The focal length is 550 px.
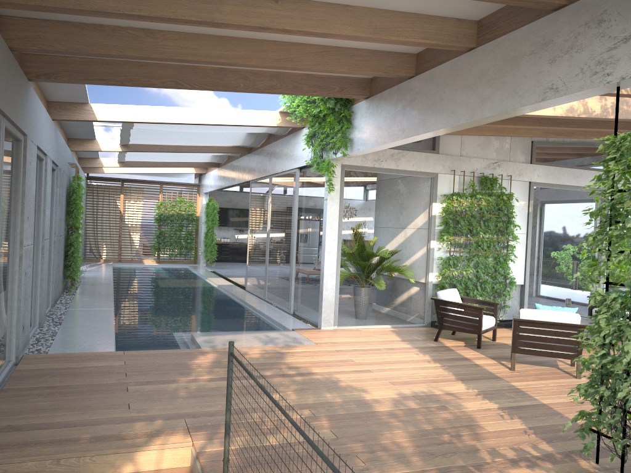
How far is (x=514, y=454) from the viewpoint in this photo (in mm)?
4057

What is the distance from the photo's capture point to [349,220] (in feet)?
29.1

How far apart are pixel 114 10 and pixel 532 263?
8.56m

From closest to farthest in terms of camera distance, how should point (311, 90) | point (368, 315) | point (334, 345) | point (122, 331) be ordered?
point (311, 90)
point (334, 345)
point (122, 331)
point (368, 315)

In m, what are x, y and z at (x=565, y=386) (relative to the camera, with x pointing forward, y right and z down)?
(6.01, 2.76, 1.65)

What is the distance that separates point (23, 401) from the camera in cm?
471

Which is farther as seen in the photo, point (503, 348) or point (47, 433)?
point (503, 348)

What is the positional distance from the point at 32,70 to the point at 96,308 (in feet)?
16.2

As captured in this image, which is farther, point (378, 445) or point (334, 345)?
point (334, 345)

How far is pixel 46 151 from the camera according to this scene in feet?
25.1

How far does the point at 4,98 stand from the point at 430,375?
5.05m

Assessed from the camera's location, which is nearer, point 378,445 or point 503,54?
point 378,445

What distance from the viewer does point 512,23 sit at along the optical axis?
15.7 feet

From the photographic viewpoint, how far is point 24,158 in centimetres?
592

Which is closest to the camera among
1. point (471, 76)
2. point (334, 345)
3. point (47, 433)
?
point (47, 433)

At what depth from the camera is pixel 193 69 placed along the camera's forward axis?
21.6ft

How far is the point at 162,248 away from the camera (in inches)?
817

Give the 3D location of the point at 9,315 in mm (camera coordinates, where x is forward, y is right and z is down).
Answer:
(5732, -3209, 824)

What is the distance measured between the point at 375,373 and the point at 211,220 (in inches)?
547

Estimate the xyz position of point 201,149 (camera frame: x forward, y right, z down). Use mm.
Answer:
(13386, -2785, -2121)

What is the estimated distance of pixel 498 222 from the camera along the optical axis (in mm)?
9622

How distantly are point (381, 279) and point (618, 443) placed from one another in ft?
18.2

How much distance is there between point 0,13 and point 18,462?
12.3ft
